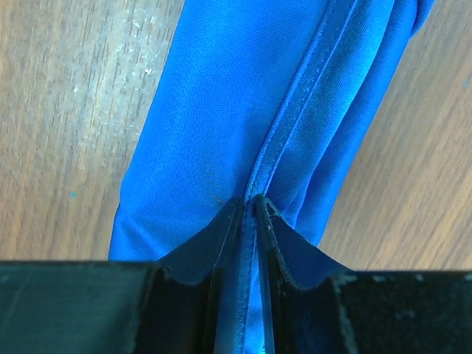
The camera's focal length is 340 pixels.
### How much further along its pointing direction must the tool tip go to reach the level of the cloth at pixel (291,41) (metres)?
0.03 meters more.

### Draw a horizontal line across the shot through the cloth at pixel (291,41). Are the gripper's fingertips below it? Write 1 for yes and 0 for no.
1.

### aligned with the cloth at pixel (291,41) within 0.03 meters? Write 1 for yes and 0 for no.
0

